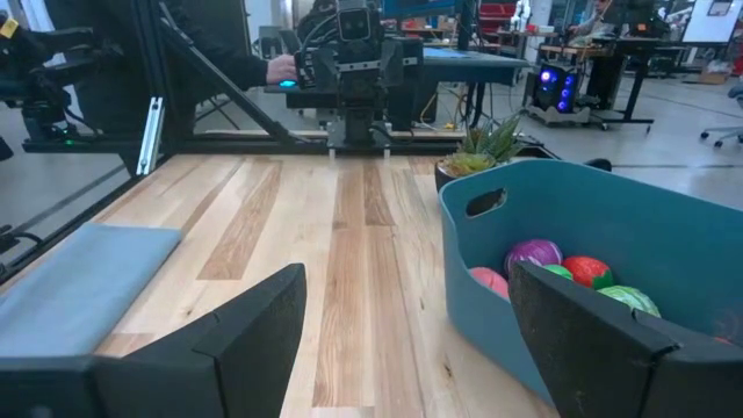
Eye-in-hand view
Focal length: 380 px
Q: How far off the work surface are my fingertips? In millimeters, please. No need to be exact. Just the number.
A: 177
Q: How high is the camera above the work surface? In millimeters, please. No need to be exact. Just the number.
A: 242
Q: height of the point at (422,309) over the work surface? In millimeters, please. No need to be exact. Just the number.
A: 0
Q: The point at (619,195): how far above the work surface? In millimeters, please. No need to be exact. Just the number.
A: 108
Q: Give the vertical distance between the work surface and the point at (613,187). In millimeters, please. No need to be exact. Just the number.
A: 114
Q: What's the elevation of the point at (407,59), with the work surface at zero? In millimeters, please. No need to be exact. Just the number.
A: 195
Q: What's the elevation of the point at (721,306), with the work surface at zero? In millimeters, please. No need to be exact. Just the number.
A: 49
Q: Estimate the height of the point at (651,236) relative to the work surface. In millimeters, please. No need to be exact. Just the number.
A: 82
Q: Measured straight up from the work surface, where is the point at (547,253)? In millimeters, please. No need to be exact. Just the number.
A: 50
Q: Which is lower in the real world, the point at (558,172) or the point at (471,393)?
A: point at (471,393)
